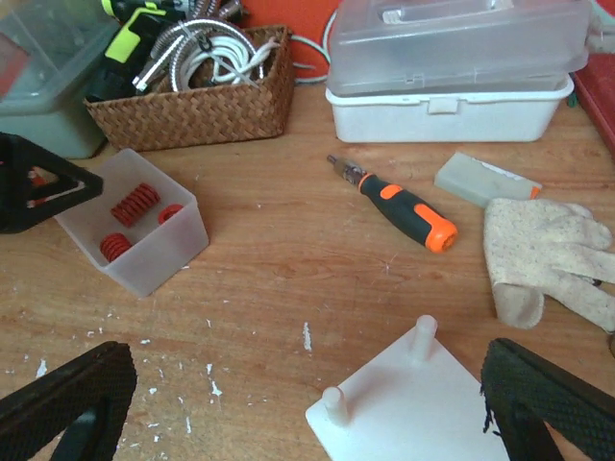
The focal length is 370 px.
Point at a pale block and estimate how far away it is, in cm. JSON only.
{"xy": [480, 181], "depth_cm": 39.8}
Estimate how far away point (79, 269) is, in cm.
42.2
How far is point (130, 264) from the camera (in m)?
0.340
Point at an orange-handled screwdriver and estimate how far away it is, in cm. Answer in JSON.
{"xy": [399, 206], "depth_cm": 37.4}
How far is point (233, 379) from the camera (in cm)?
31.9
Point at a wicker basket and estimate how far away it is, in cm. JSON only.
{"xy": [192, 91], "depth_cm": 46.0}
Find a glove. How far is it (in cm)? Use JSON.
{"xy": [543, 250], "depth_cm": 33.4}
